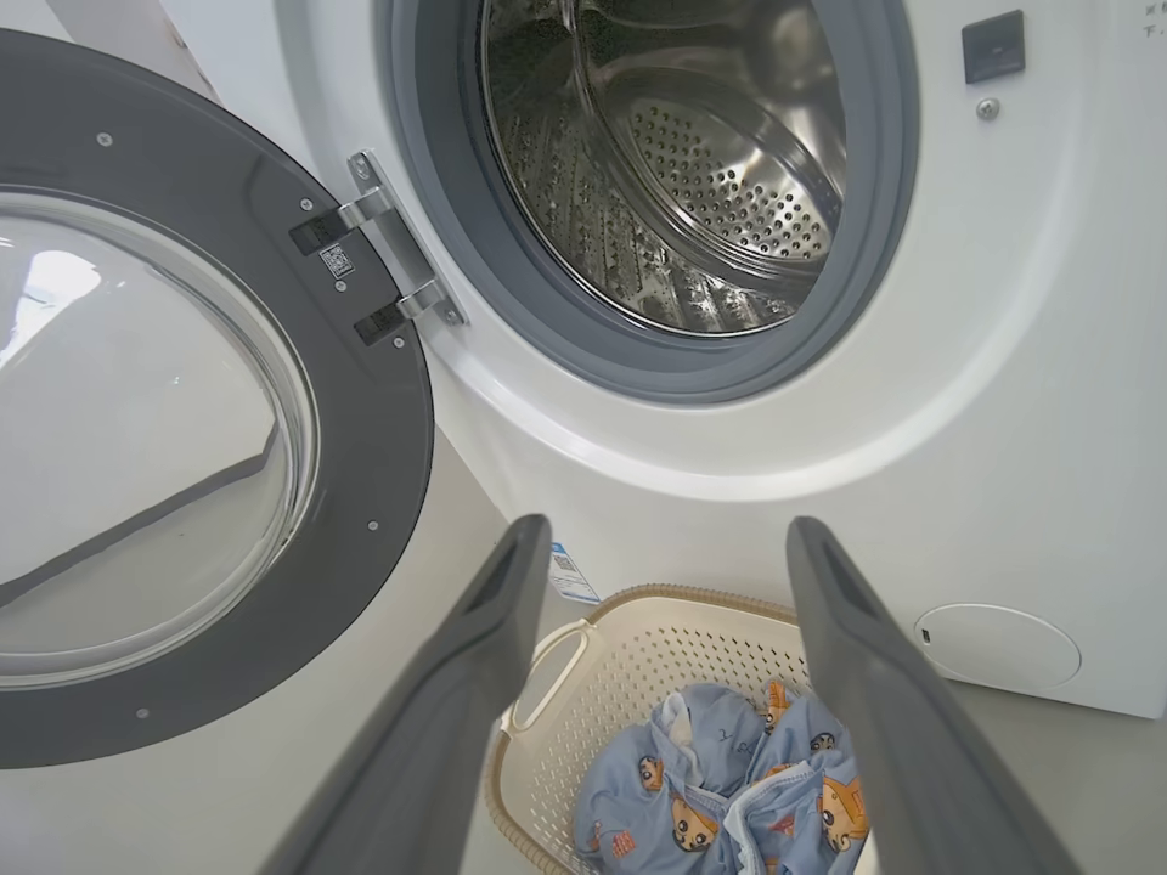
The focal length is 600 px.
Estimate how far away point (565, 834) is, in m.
0.457
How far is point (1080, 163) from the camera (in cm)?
22.3
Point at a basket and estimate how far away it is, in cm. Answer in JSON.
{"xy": [670, 636], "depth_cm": 54.4}
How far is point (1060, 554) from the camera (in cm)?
34.0
